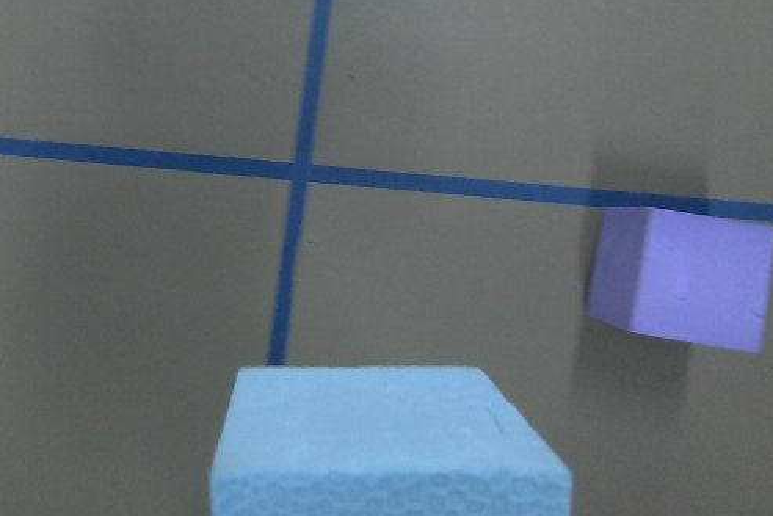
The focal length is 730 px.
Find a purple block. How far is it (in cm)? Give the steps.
Position in the image: (684, 276)
Opposite edges: (673, 338), (691, 214)
Apparent span = sqrt((691 - 673)**2 + (338 - 214)**2) = 125 px
Real span ~ 5.9 cm
Distance = focal length * real span / apparent span = 730 * 5.9 / 125 = 34.5 cm
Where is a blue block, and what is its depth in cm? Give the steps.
Position in the image: (333, 455)
Opposite edges: (215, 454), (555, 454)
Apparent span = 555 - 215 = 340 px
Real span ~ 5.9 cm
Distance = focal length * real span / apparent span = 730 * 5.9 / 340 = 12.7 cm
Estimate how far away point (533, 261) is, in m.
0.402
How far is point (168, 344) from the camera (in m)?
0.398
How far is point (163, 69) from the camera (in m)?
0.409
